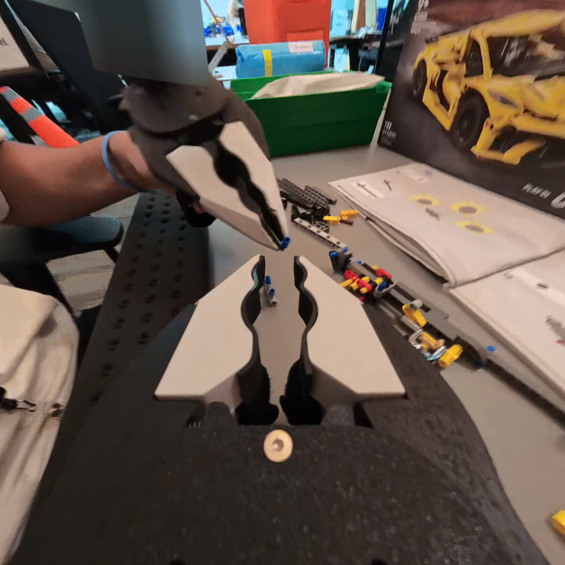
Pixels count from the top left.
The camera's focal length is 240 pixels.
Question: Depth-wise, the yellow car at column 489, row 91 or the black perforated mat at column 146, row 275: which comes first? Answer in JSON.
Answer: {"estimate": "black perforated mat"}

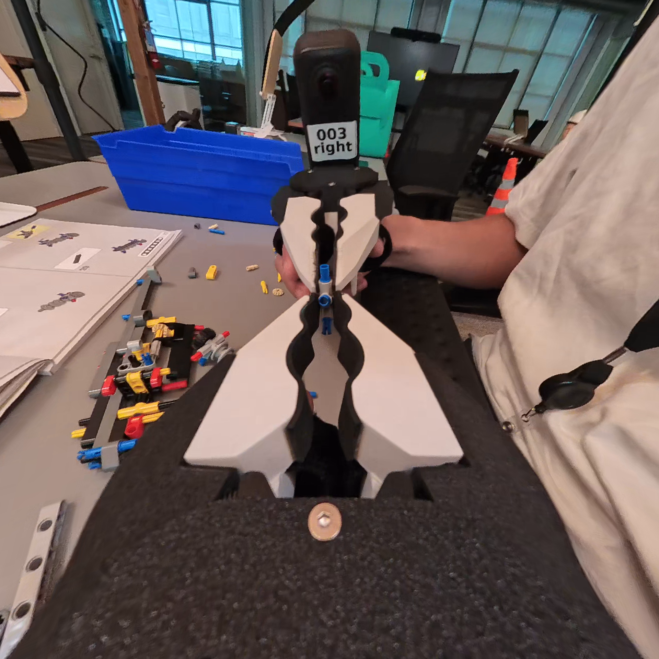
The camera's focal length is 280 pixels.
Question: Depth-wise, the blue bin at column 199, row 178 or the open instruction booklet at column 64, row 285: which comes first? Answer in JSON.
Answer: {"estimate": "open instruction booklet"}

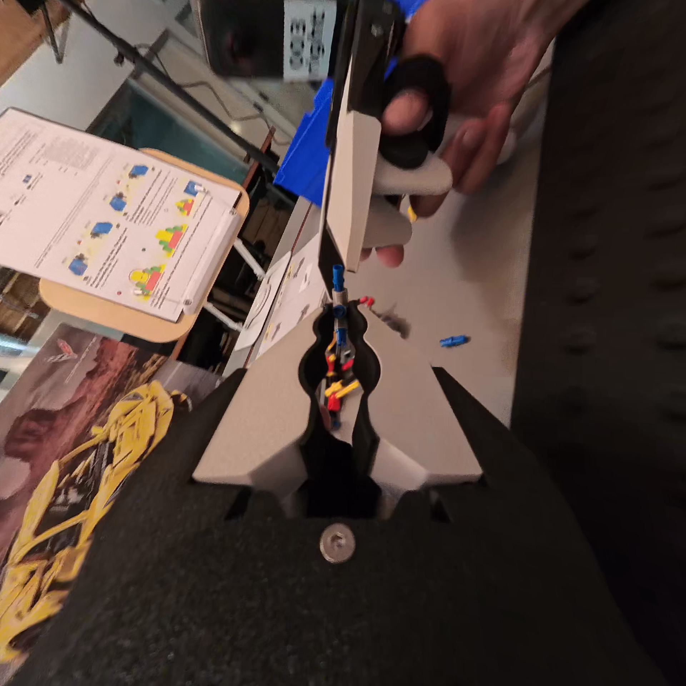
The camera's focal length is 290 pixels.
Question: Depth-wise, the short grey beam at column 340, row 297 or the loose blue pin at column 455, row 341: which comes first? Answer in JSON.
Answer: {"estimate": "short grey beam"}

